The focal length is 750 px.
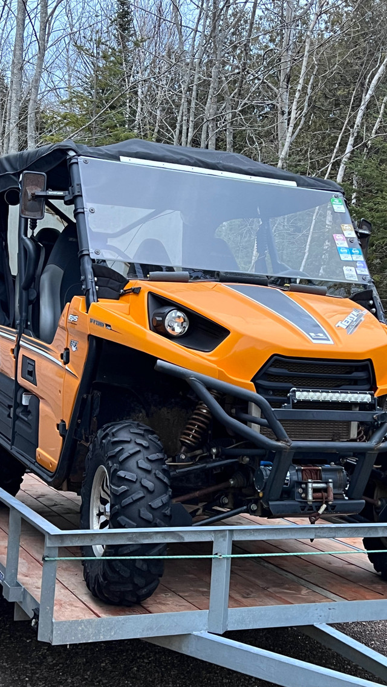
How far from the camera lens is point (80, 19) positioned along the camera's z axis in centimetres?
1736

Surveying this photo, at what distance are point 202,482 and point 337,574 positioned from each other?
1.11 metres

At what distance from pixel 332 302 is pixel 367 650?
1.91m

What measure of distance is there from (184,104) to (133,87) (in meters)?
2.71

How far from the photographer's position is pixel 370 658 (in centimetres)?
328

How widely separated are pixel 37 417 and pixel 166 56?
13750 mm

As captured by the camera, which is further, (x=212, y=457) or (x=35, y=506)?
(x=35, y=506)

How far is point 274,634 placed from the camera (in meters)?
4.74

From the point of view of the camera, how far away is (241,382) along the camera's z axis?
355 centimetres

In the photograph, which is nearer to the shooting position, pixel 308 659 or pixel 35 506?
pixel 308 659

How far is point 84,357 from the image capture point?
162 inches

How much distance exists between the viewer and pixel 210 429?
391 cm

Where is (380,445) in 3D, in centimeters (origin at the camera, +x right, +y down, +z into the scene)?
(94, 52, 375)

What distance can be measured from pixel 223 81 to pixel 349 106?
508cm

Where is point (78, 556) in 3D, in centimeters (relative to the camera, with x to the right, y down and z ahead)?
(-68, 126, 440)

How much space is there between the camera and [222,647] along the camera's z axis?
10.1 feet

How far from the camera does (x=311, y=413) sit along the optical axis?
145 inches

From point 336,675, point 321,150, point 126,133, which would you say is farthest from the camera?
point 321,150

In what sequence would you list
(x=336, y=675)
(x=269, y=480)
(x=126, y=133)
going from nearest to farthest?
(x=336, y=675), (x=269, y=480), (x=126, y=133)

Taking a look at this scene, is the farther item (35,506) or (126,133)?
(126,133)

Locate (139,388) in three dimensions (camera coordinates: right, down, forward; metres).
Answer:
(-0.30, 0.26, 4.23)

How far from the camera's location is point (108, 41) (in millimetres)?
17922

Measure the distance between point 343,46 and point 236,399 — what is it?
60.1ft
